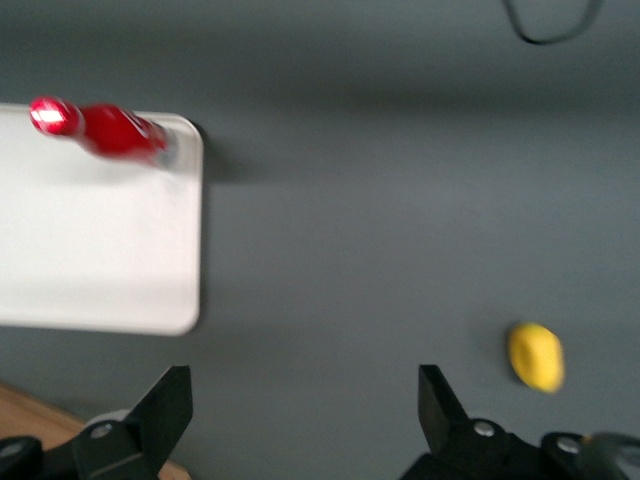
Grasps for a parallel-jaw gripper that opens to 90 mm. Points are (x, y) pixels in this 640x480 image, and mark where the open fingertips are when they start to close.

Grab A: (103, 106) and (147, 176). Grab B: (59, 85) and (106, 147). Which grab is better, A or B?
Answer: B

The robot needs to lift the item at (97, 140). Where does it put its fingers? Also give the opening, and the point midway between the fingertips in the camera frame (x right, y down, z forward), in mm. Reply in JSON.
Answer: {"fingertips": [[77, 157], [94, 98]], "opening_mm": 51, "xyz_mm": [-199, -94, 319]}

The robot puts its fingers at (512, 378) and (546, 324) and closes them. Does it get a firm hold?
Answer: Yes

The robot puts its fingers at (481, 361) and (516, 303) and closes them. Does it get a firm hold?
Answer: No

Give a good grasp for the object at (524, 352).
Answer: [[512, 381], [551, 325]]

